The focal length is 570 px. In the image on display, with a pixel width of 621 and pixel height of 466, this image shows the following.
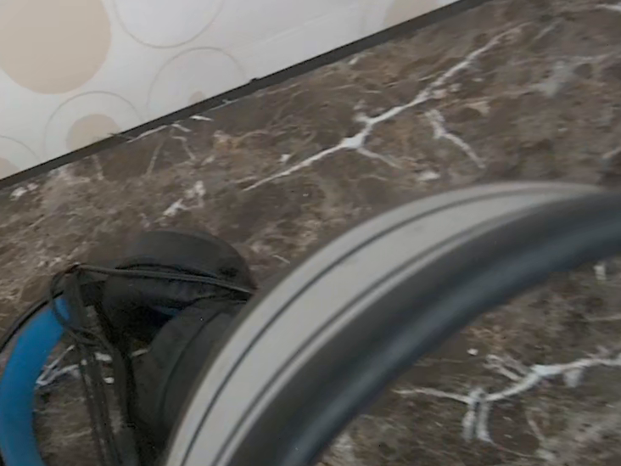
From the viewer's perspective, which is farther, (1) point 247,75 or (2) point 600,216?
(1) point 247,75

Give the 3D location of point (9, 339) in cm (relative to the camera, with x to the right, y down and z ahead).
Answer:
(-21.9, 7.3, 37.6)

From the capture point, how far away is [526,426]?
383mm

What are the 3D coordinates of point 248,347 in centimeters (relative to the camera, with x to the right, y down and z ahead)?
(-0.9, 1.4, 7.6)

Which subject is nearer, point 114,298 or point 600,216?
point 600,216

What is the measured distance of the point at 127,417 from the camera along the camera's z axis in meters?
0.308

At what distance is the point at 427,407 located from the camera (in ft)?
1.273

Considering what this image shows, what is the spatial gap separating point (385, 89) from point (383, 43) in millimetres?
57

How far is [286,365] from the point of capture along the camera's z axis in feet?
0.223

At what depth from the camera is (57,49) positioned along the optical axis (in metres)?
0.474

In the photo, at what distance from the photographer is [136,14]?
0.489 m

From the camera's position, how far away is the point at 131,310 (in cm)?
34.8

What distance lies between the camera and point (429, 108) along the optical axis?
1.732 ft

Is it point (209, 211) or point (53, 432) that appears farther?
point (209, 211)

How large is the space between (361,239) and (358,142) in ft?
1.419

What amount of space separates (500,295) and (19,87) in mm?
518

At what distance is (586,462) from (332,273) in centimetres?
34.8

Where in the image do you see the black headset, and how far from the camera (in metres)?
(17, 407), 0.353 metres
